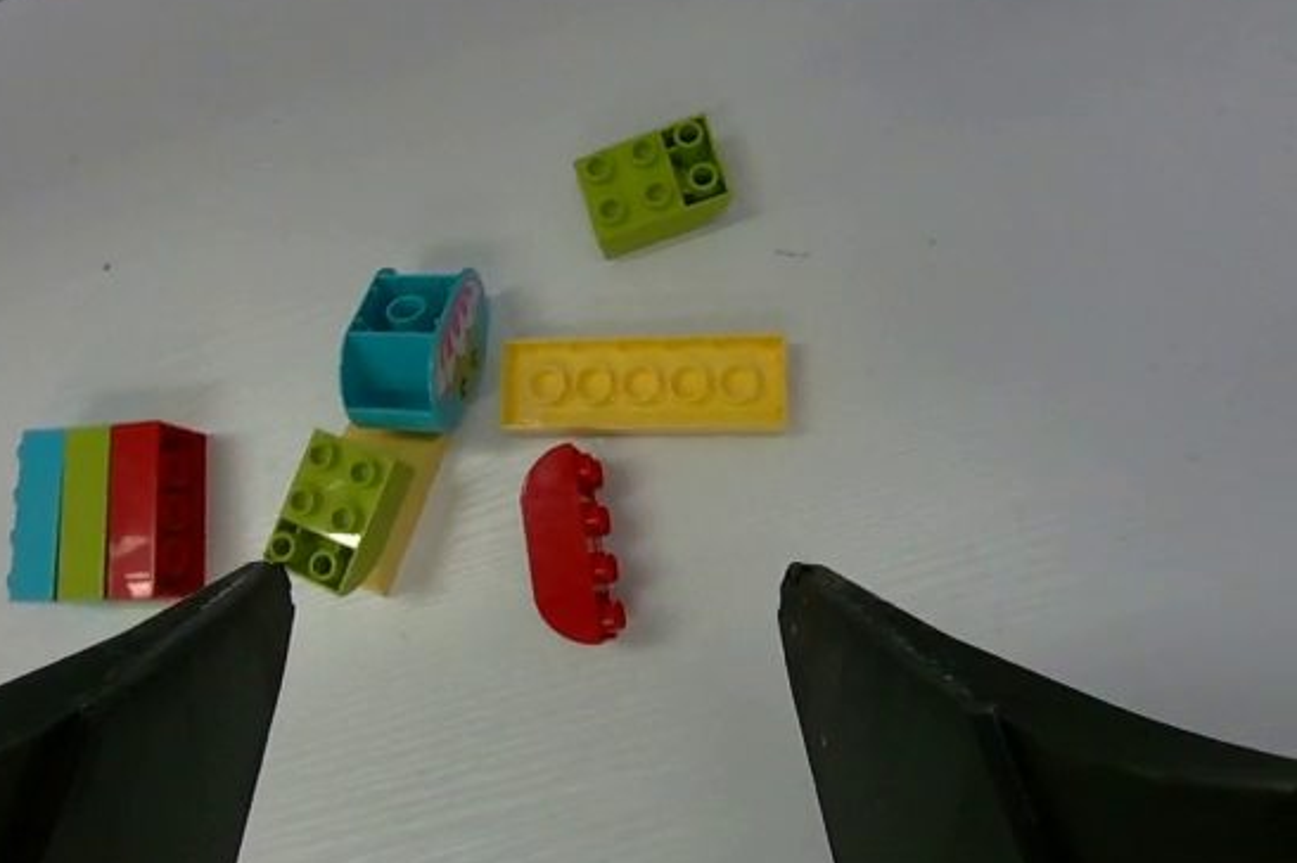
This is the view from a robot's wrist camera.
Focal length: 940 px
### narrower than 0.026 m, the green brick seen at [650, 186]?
Nope.

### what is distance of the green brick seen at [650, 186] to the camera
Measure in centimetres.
30.7 cm.

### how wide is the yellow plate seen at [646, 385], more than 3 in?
Nope.

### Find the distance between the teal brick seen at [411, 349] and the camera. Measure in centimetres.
29.2 cm.

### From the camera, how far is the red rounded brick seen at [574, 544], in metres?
0.287 m.

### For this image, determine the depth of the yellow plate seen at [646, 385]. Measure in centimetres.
31.3 cm.

